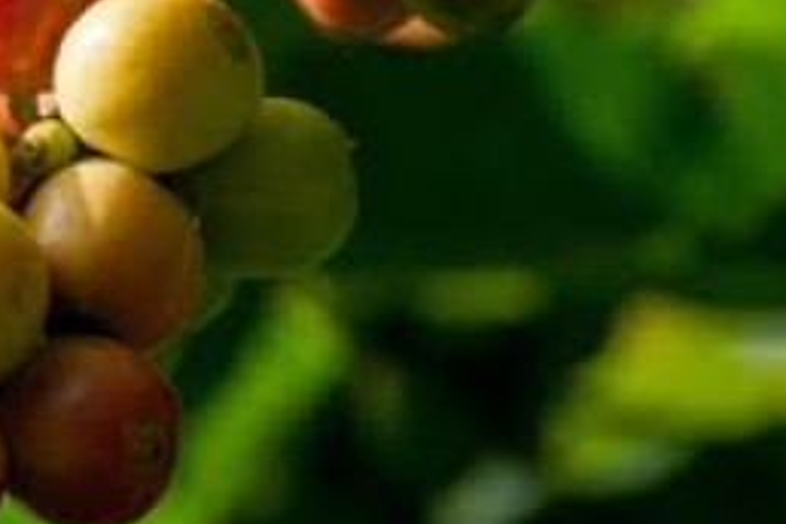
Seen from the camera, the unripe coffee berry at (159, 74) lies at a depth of 37.3 centimetres.
